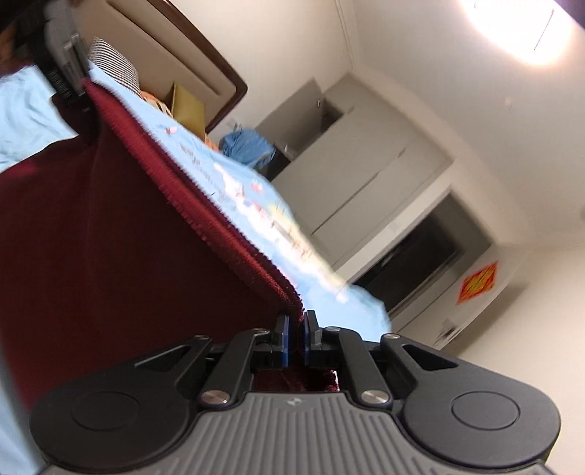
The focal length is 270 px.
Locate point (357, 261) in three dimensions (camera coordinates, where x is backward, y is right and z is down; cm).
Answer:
(-283.4, 65.5, 6.9)

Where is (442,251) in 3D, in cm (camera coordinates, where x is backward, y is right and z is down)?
(-385.6, 232.1, -5.8)

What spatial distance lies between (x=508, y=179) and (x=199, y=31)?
125.22 inches

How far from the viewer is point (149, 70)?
4.194 ft

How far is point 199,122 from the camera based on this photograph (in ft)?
5.621

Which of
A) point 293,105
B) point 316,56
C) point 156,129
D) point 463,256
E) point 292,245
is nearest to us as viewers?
point 156,129

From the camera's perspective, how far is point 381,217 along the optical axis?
9.126 feet

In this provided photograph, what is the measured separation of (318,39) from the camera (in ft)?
7.141

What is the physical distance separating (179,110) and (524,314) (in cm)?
305.5

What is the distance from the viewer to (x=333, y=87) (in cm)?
295.7

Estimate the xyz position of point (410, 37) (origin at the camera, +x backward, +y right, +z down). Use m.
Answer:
(-1.804, 1.100, -2.078)

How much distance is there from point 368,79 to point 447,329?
2.964 metres

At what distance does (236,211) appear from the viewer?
0.977 meters

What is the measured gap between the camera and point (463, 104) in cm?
202.2

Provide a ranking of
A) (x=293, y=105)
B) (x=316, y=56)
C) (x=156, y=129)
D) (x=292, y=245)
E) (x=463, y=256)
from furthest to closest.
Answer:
(x=463, y=256), (x=293, y=105), (x=316, y=56), (x=292, y=245), (x=156, y=129)

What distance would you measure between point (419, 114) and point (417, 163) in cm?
64.2

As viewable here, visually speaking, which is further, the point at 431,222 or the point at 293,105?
the point at 431,222

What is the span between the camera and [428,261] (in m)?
3.928

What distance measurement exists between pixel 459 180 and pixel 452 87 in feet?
3.453

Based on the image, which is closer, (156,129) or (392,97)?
(156,129)

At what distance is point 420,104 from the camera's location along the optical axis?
2.638m

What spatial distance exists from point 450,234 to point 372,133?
188.2 cm

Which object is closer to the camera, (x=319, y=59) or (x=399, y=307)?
(x=319, y=59)
